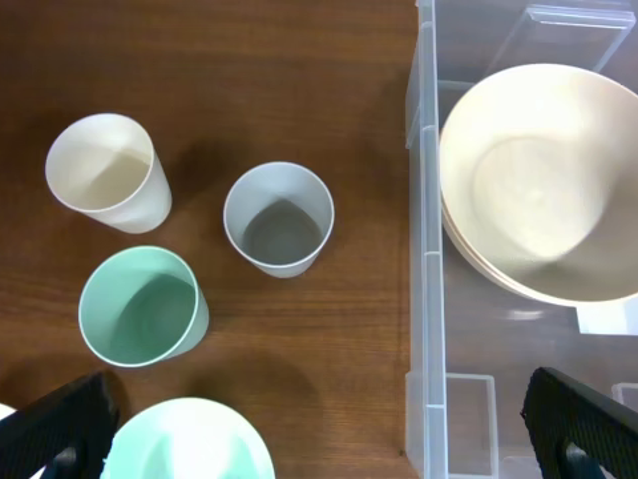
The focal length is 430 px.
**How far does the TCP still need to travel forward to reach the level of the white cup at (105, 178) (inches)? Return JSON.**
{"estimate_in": 10.7}

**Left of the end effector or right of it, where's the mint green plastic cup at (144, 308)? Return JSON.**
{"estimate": "left"}

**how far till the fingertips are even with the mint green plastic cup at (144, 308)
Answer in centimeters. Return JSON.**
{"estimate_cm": 21.9}

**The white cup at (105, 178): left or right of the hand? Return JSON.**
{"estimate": "left"}

